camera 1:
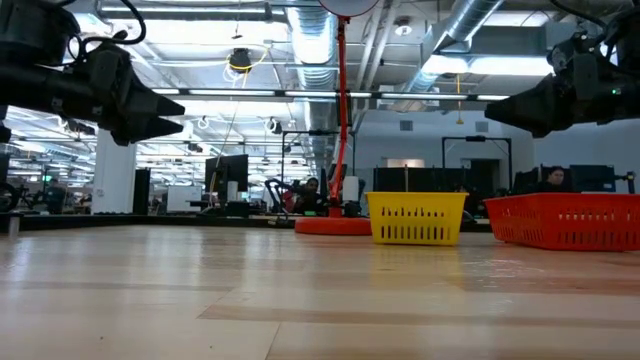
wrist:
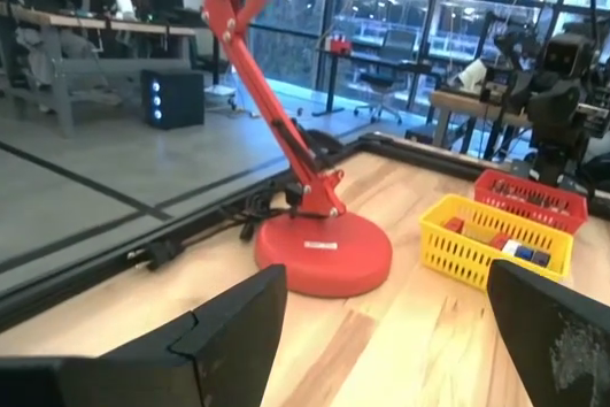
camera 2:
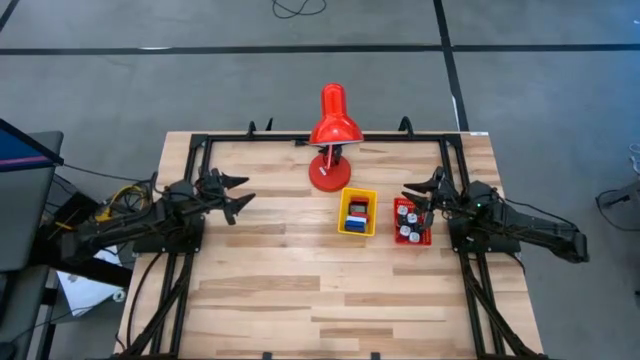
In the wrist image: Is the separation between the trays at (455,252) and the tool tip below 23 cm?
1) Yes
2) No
2
